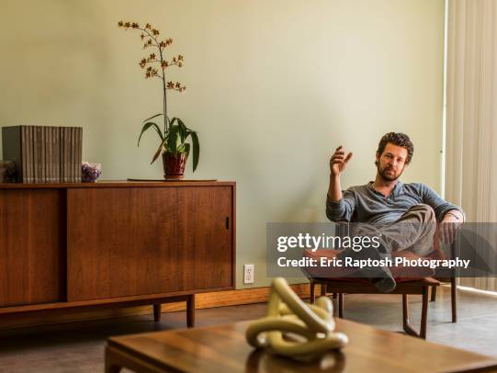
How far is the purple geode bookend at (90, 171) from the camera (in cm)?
329.7
